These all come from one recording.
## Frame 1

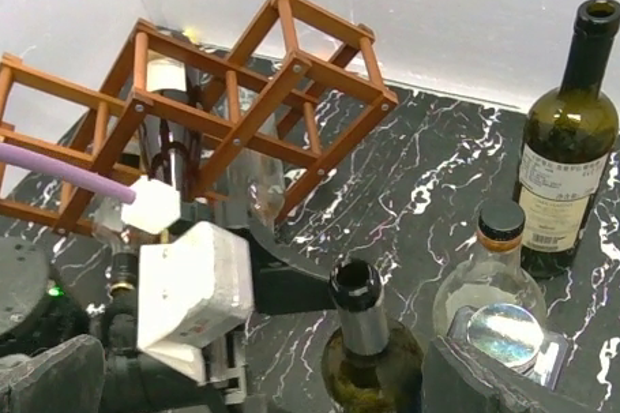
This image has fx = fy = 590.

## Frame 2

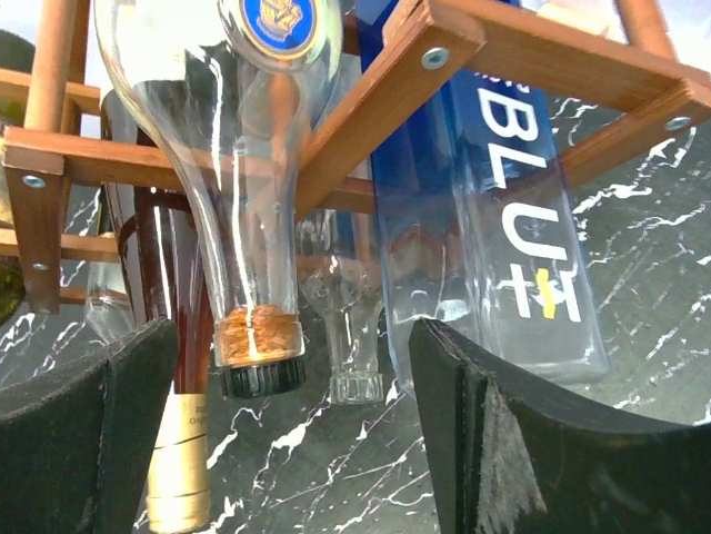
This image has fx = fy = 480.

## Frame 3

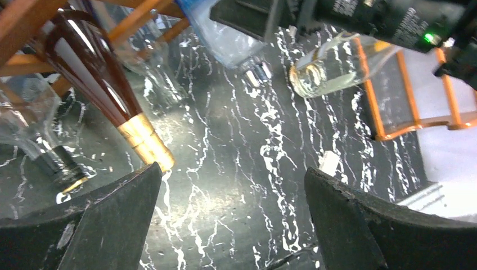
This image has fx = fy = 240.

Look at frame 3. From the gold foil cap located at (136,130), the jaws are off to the right as seen in the photo.
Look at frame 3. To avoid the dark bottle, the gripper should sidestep right.
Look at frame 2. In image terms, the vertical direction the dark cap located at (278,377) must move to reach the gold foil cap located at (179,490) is down.
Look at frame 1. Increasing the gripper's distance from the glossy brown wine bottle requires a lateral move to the left.
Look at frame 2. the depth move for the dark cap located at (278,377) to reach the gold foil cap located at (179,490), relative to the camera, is farther
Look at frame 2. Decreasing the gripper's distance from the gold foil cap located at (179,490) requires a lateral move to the left.
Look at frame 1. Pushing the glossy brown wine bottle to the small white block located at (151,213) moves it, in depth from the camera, closer
